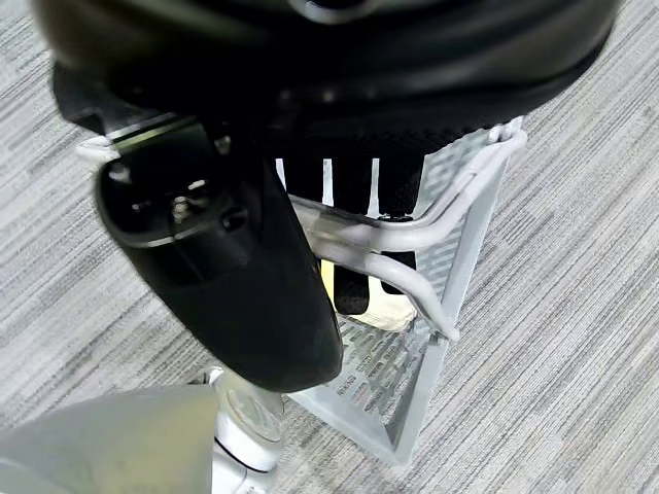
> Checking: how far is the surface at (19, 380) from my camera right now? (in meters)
Its depth is about 0.550 meters.
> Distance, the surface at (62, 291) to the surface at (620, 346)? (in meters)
About 1.070 meters, straight-line.
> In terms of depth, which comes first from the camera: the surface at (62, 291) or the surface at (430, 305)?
The closer one is the surface at (430, 305).
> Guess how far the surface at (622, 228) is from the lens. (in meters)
That's 0.623 meters.
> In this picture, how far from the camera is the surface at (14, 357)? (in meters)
Estimated at 0.556 meters.
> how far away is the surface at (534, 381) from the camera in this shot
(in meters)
Maybe 0.575 meters.
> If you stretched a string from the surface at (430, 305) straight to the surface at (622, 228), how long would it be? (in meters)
Roughly 0.736 meters in a straight line.
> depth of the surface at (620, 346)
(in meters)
The camera is 0.589 meters from the surface at (620, 346).
